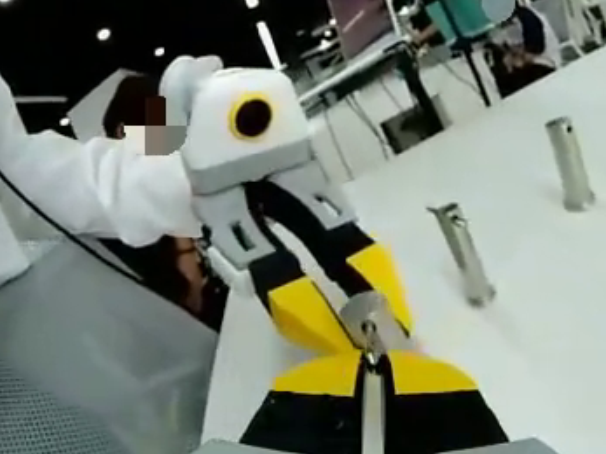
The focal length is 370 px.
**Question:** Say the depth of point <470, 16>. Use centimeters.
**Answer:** About 148.8 centimeters from the camera.

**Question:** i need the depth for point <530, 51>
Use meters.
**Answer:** 1.852 meters.

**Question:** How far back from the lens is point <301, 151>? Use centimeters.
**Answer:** Its depth is about 22.5 centimeters.

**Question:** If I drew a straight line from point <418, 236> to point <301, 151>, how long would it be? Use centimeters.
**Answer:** Somewhere around 14.4 centimeters.

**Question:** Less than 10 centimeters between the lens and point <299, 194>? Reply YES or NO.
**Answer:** NO

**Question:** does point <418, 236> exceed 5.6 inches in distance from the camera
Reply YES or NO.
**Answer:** YES

